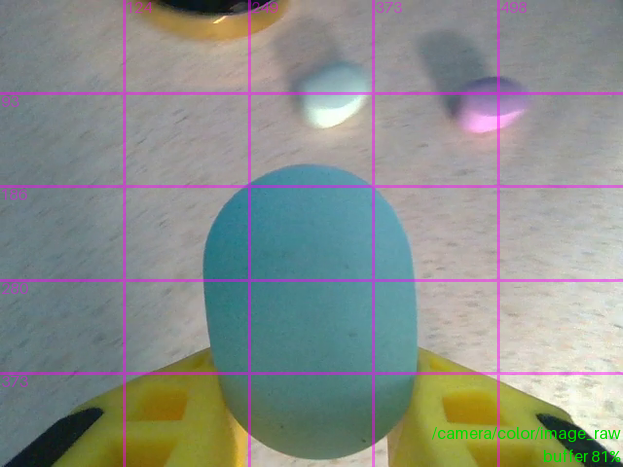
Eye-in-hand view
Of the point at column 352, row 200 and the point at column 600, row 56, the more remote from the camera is the point at column 600, row 56.
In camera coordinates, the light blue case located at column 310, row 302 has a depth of 67 mm.
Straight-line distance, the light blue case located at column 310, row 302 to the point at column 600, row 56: 472 mm.
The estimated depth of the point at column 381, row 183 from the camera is 281 mm.
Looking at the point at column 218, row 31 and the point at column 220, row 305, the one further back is the point at column 218, row 31.
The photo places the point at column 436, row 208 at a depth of 276 mm.
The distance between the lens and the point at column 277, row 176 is 71 mm.
